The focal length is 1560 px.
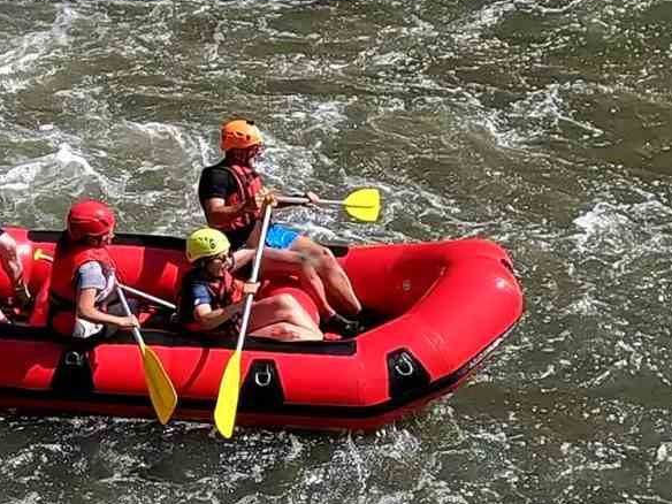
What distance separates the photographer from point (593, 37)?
9639 mm

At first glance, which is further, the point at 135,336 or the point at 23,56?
the point at 23,56

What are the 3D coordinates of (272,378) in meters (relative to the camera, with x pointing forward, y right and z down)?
(5.61, -0.23, 0.45)

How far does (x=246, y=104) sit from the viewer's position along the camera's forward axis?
8.68 metres

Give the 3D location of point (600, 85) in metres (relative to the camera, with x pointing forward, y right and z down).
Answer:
(8.96, 1.45, -0.93)

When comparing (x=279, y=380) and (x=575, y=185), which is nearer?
(x=279, y=380)

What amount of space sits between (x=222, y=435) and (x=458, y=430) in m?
0.89

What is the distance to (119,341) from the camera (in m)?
5.71

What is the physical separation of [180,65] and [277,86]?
64cm

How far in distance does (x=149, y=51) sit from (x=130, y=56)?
0.48 ft

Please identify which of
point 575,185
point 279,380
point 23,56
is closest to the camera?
point 279,380

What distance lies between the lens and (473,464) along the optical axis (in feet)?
18.7

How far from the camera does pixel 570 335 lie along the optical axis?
6479mm

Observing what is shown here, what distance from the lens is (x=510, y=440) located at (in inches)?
230

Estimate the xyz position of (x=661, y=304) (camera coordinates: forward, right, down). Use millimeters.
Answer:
(6724, 1331, 215)

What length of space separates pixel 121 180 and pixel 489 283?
2.39 metres

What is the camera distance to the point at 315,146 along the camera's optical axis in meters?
8.17

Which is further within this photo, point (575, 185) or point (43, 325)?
point (575, 185)

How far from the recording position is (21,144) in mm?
8077

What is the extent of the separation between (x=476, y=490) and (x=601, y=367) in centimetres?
98

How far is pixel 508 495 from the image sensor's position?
5.55 metres

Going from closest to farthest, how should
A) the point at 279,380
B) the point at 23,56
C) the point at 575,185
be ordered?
the point at 279,380, the point at 575,185, the point at 23,56

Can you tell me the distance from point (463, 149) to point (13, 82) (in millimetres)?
2608
